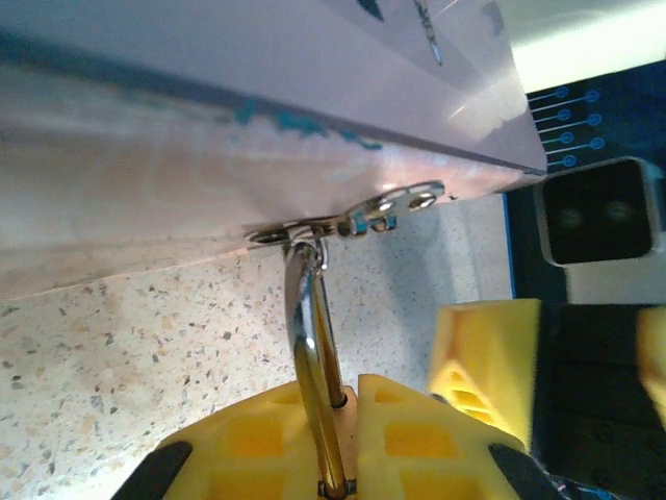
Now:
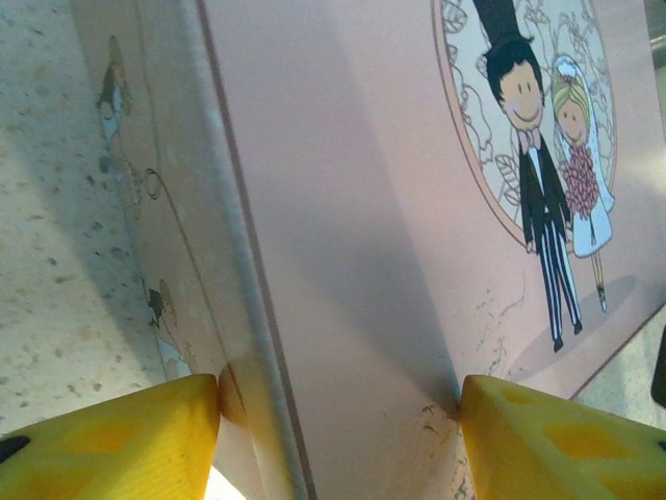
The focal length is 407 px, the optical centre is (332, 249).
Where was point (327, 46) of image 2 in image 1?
out of view
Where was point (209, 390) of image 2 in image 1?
on the gripper
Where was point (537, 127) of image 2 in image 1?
out of view
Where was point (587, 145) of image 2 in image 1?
out of view
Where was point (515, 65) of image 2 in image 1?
out of view
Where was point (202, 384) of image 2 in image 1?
on the gripper
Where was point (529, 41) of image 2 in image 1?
out of view
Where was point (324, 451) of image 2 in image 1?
out of view
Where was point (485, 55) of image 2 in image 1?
out of view
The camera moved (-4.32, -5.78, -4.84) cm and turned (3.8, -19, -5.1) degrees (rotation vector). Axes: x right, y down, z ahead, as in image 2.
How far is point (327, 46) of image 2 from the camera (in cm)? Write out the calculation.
Same point in image 1: out of view, so can't triangulate
Depth by eye ≈ 8.1 cm
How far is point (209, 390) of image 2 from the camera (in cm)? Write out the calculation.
Same point in image 1: it moves with the camera, so can't triangulate
Depth by eye ≈ 8.7 cm
